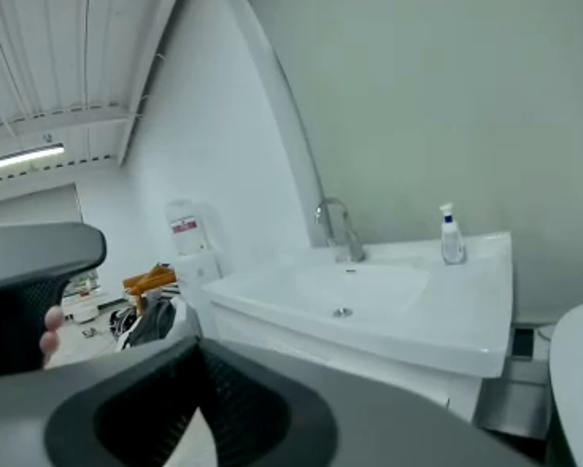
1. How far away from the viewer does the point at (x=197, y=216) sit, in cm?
185.7 cm
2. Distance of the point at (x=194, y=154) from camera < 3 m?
yes
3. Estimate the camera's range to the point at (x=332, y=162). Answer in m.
1.155 m
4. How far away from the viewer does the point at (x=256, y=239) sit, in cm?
146.7 cm
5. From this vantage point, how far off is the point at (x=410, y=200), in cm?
96.6 cm
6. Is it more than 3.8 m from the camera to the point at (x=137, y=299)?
no
